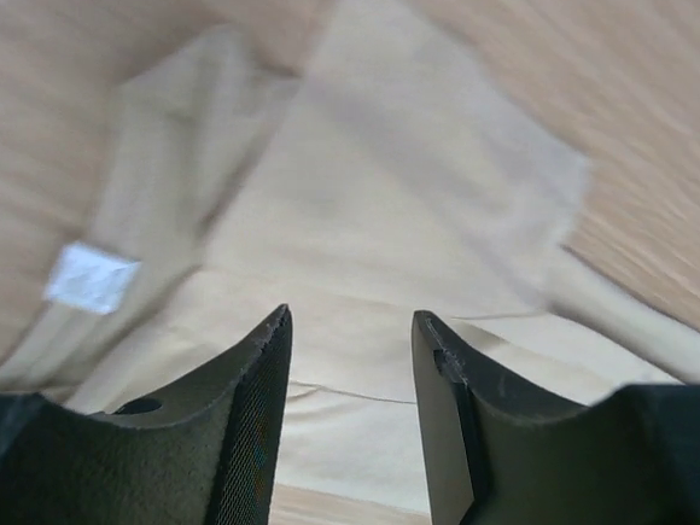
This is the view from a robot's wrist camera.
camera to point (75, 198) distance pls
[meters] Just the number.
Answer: 0.223
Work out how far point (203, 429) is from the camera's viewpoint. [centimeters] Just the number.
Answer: 6.3
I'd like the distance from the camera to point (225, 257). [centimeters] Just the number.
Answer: 24.9
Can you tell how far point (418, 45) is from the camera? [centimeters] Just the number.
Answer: 23.5
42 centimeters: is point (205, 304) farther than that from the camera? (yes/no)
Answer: no
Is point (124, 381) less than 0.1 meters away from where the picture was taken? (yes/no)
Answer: no
